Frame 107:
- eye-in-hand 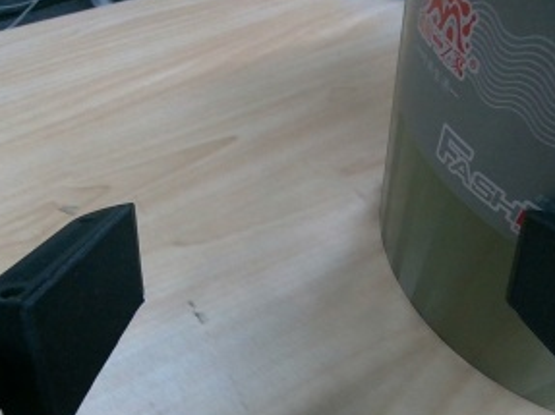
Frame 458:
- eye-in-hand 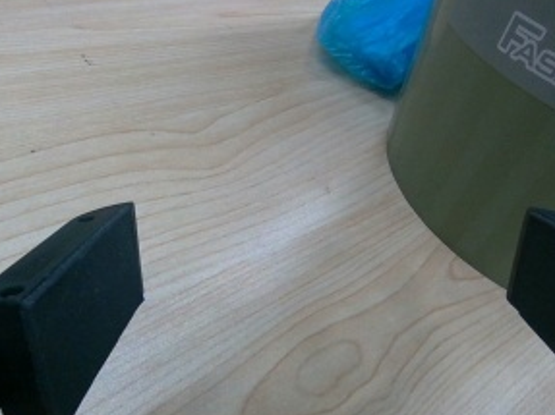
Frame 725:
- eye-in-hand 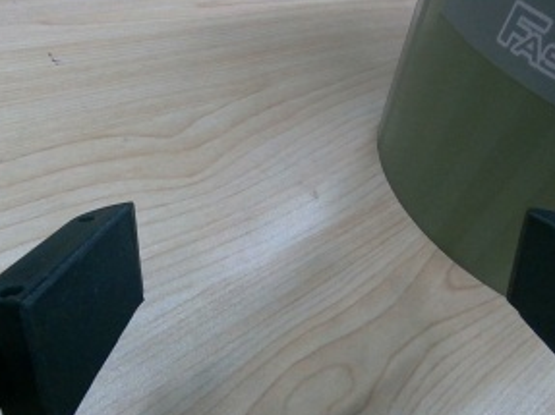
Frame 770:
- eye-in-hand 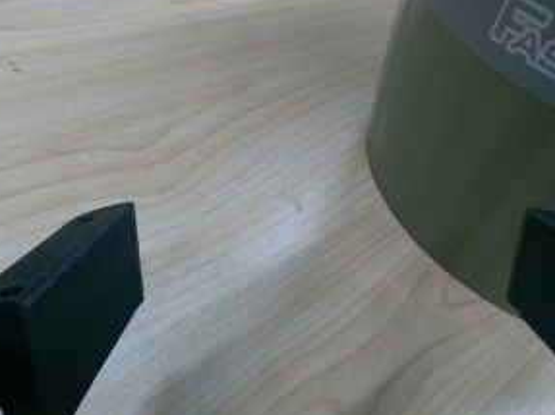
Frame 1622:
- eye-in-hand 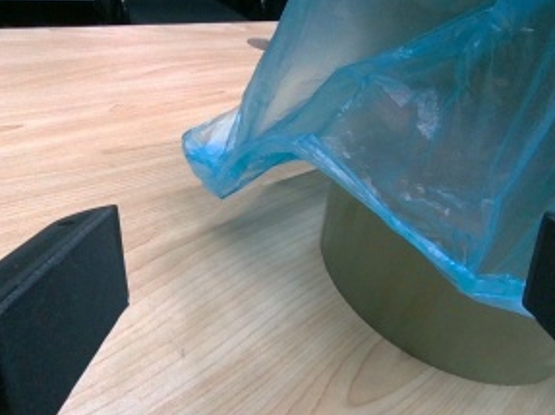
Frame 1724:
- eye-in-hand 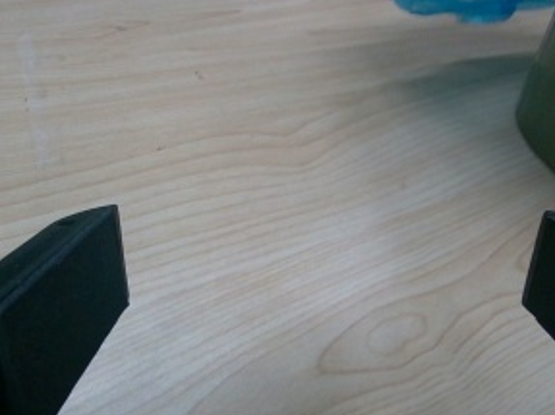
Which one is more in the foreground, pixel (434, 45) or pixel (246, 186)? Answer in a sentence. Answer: Pretty sure it's pixel (246, 186).
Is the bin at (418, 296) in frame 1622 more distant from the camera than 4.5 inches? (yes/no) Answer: yes
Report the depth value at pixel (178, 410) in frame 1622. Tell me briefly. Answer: Approximately 6.4 inches.
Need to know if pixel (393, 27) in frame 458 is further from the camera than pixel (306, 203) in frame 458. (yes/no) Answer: yes
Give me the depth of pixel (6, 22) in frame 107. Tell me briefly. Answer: About 59.7 inches.
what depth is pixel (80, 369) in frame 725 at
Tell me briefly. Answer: 2.9 inches from the camera.
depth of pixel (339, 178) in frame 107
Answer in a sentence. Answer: The camera is 8.4 inches from pixel (339, 178) in frame 107.
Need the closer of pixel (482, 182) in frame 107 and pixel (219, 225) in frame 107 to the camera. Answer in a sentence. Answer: Pixel (482, 182) in frame 107 is the nearer one.
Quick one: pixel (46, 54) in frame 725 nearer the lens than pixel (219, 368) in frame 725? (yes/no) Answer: no
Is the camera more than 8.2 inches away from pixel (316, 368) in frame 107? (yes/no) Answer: no
